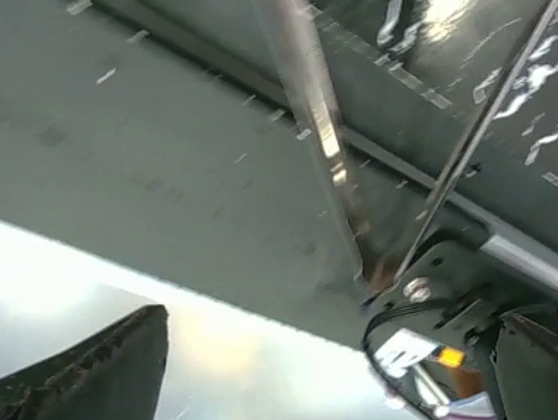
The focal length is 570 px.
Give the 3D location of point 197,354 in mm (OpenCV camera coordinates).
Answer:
(-50, 90, 354)

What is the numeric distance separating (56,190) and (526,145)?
0.22 meters

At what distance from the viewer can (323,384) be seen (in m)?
0.38

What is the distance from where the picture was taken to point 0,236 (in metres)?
0.28

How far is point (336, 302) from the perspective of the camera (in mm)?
327

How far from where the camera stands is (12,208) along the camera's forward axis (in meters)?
0.27

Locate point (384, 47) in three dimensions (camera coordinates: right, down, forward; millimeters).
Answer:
(44, -66, 237)

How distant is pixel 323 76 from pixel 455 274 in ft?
0.44

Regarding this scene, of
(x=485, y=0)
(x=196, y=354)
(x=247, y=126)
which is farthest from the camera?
(x=196, y=354)

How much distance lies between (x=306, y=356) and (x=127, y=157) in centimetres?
17.4

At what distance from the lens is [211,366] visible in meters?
0.36

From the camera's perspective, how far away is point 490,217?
12.35 inches

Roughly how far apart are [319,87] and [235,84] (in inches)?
1.41

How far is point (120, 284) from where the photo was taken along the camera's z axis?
310mm

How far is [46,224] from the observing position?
281 millimetres

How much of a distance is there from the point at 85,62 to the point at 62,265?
112 mm

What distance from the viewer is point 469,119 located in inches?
10.23

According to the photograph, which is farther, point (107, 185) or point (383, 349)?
point (383, 349)

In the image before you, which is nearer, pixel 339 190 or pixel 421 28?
pixel 421 28

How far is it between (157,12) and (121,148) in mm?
59

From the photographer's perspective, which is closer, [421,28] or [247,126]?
[421,28]

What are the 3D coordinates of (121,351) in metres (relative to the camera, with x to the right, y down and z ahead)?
(-0.033, 0.030, 0.122)

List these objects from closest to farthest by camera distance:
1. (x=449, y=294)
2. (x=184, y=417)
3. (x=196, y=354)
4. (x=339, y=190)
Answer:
(x=339, y=190)
(x=449, y=294)
(x=196, y=354)
(x=184, y=417)
